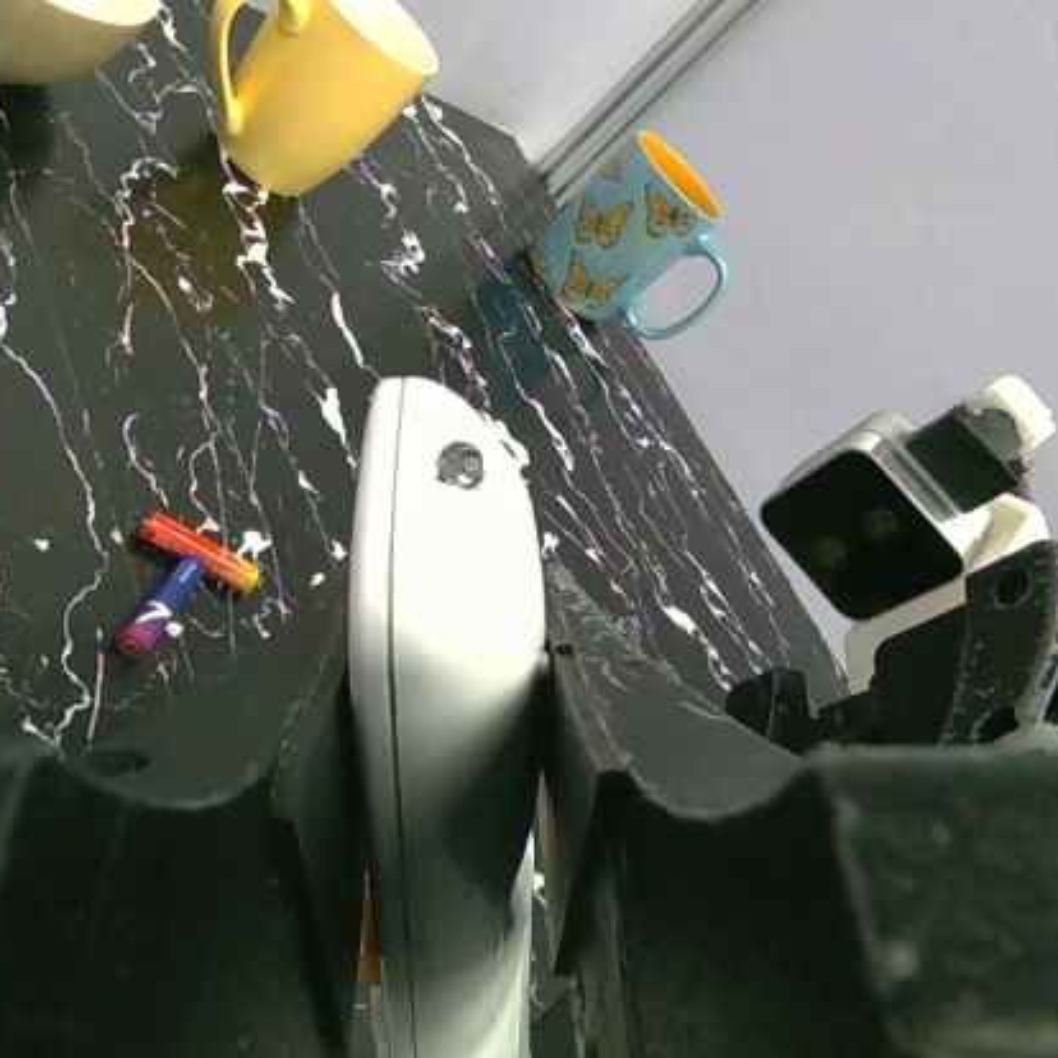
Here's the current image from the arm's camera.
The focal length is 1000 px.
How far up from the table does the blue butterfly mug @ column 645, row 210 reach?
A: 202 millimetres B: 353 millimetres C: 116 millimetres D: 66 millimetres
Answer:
C
